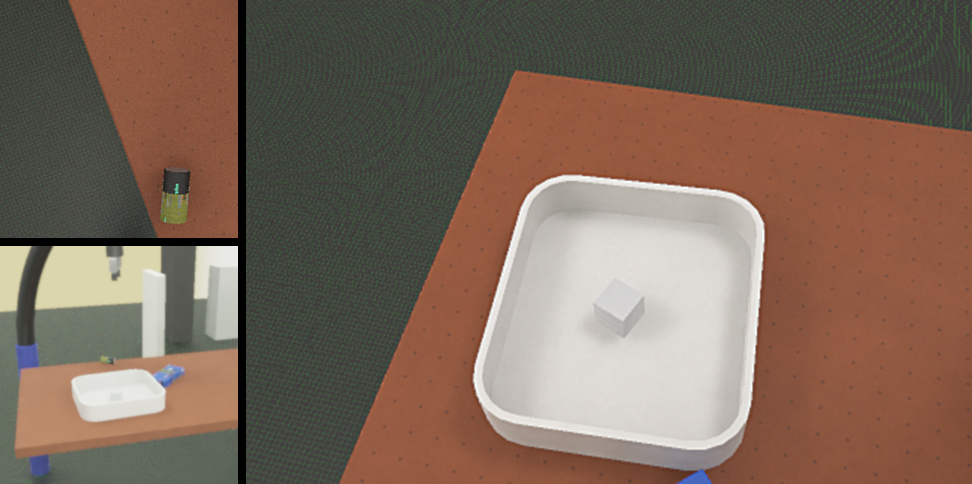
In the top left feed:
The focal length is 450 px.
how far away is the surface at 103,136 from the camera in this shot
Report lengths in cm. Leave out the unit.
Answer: 109
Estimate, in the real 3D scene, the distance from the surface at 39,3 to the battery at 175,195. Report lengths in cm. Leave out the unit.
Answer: 79
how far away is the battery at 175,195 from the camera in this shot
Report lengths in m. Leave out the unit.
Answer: 0.43
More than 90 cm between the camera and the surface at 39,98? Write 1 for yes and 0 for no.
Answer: 1
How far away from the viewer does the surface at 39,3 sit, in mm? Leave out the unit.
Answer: 1092
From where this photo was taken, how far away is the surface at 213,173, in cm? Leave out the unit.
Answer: 45
